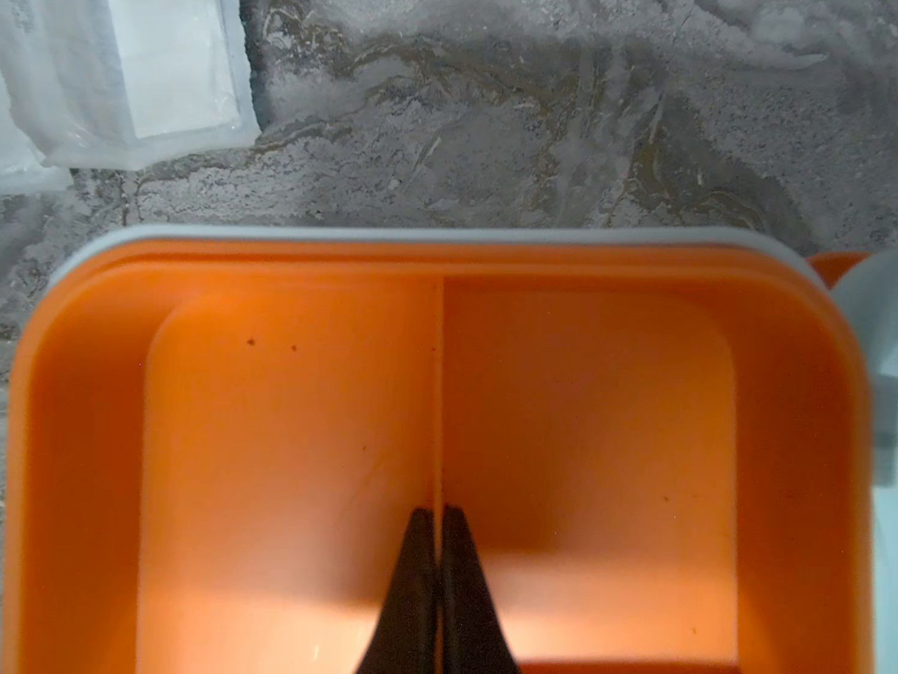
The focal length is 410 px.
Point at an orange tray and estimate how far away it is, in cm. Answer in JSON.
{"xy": [259, 394], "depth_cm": 10.8}
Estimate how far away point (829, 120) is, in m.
0.200
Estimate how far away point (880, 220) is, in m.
0.204
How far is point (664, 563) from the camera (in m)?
0.111
